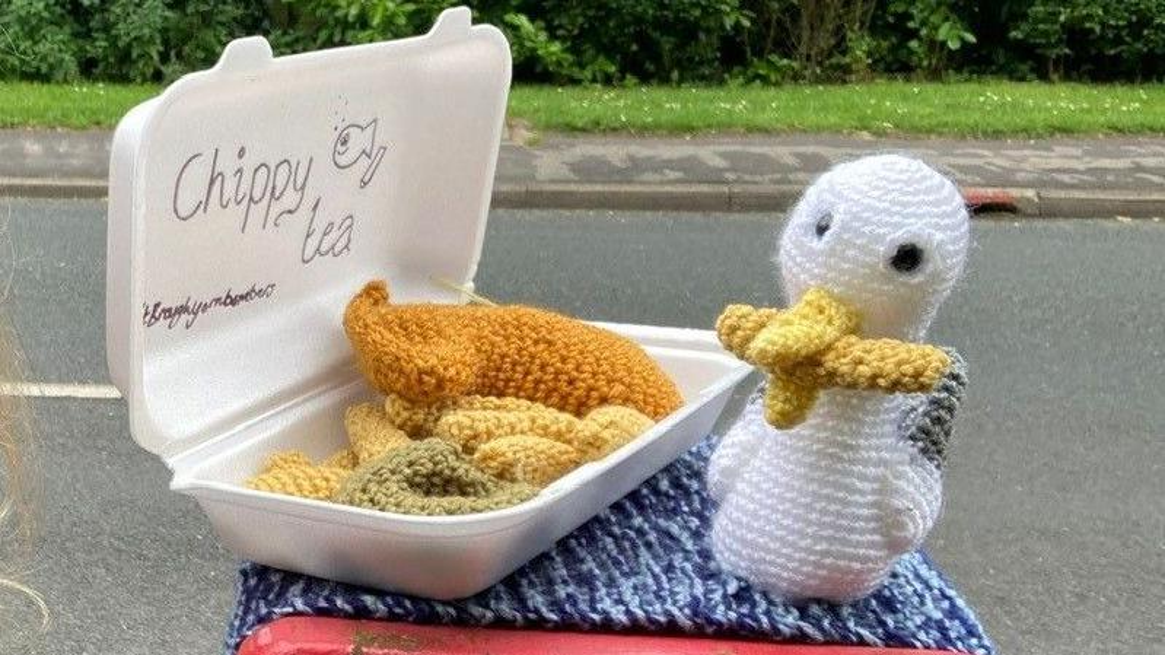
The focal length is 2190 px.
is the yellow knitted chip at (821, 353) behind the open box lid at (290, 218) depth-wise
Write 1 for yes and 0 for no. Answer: 0
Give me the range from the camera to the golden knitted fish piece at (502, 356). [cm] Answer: 99.5 centimeters
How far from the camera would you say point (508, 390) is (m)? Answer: 0.992 meters
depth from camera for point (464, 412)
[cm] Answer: 96.0 centimeters
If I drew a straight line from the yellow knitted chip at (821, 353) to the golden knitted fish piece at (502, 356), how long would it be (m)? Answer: 0.224 meters
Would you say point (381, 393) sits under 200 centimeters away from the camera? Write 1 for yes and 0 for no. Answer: 1
